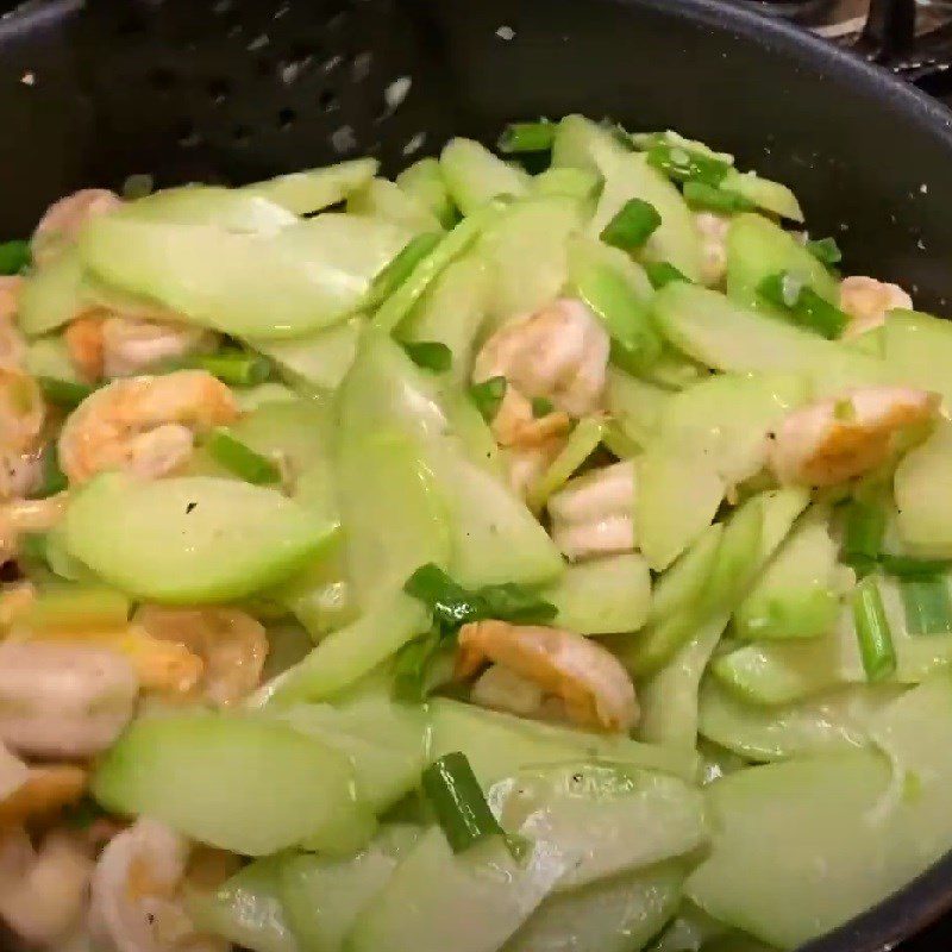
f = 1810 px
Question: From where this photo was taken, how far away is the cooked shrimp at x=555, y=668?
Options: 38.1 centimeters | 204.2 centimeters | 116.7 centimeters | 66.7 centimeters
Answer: 38.1 centimeters

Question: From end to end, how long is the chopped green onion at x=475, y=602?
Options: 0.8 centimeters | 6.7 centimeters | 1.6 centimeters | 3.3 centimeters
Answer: 3.3 centimeters

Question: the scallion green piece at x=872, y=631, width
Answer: 0.7 centimeters

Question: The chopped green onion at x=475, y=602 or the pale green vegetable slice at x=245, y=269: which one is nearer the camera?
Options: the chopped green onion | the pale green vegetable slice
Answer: the chopped green onion

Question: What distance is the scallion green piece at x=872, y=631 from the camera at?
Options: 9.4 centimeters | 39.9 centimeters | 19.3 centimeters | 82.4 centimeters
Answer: 39.9 centimeters

